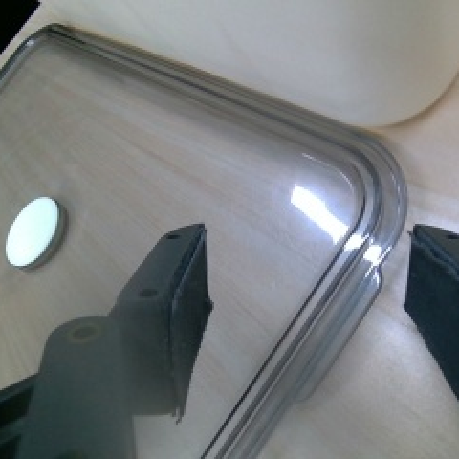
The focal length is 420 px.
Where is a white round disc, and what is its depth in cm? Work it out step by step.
Pixel: (35, 230)
Edges: (8, 258), (59, 206)
Size in the image = sqrt((59 - 8)^2 + (258 - 206)^2) = 73 px
Real size ≈ 3.6 cm
Distance from the camera = focal length * real size / size in the image = 420 * 3.6 / 73 = 20.7 cm
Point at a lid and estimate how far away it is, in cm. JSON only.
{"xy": [102, 129], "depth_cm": 21.3}
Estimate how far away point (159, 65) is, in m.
0.209
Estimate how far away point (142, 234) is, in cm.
17.2
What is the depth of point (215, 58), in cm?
16.0
